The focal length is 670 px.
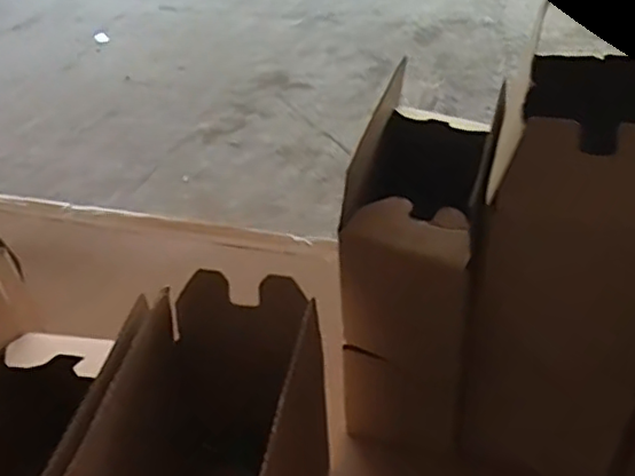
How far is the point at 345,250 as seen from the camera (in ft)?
1.75

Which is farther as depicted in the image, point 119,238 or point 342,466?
point 119,238

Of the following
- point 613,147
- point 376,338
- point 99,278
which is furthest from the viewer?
point 99,278

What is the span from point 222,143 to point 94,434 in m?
2.40

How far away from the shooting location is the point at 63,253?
0.96 metres

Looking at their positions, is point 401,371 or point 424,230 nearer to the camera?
point 424,230

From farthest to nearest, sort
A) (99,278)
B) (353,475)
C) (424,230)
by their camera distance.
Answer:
(99,278) → (353,475) → (424,230)

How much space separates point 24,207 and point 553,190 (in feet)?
2.88

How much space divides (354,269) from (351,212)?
0.05 m

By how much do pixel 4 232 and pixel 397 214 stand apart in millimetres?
692

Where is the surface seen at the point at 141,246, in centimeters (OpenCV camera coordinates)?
(-24.3, 1.2, 93.1)

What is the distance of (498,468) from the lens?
0.62m

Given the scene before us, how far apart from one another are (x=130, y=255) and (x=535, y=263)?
0.62m

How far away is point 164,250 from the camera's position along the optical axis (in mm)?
905

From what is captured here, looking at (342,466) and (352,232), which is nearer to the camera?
(352,232)

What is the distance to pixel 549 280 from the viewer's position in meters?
0.47

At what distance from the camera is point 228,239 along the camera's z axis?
0.89 meters

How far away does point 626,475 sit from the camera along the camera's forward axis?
22.10 inches

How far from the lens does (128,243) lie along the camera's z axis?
37.11 inches

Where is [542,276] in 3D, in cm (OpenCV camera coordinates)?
(15.8, 2.7, 47.1)

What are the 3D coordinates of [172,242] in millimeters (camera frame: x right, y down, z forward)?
(-196, 5, 908)

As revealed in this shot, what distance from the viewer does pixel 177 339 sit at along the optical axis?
59.0 centimetres

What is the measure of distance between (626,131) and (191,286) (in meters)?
0.35
